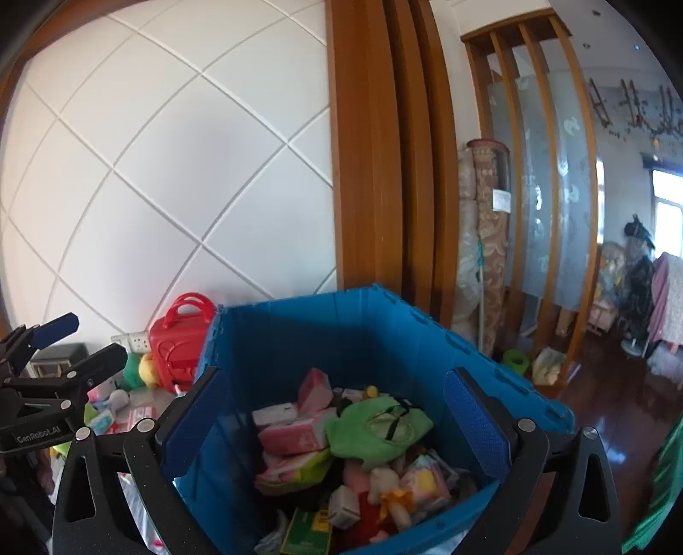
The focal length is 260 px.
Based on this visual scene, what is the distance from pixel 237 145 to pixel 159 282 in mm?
497

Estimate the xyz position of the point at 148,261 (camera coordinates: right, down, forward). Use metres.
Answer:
(-0.587, -0.092, 0.671)

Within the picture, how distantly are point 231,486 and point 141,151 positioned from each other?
0.881 metres

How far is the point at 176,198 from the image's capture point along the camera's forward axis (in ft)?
2.163

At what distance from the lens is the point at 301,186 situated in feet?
2.647

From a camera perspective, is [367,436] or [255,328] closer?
[367,436]

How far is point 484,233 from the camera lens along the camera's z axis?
0.994m

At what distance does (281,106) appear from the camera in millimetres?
696

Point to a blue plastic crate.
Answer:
[342,337]

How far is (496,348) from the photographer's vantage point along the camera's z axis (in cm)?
116.1

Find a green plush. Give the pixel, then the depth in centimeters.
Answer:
(376,427), 39.0 centimeters

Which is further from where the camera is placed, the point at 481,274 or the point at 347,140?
the point at 481,274

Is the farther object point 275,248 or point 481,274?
point 481,274

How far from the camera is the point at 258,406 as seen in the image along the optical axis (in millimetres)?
646

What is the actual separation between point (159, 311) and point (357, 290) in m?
0.637

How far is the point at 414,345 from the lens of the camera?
486mm

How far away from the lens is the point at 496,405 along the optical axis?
0.247ft

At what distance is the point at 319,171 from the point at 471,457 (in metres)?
0.870

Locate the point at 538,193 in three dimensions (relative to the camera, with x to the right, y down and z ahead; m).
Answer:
(0.978, -0.475, 0.929)
